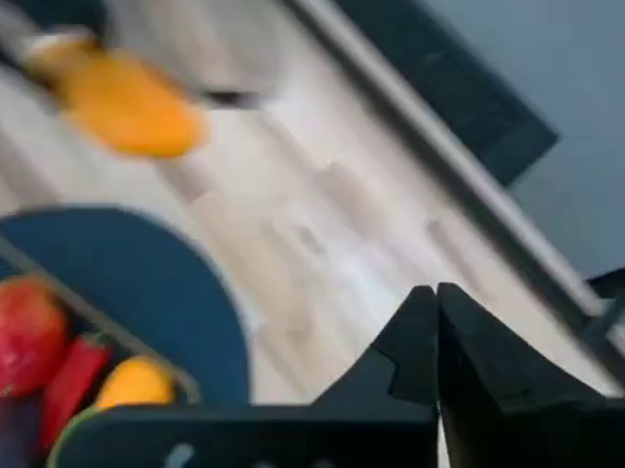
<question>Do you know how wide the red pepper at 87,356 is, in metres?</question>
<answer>approximately 0.032 metres</answer>
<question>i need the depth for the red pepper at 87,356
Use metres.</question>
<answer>approximately 0.423 metres</answer>
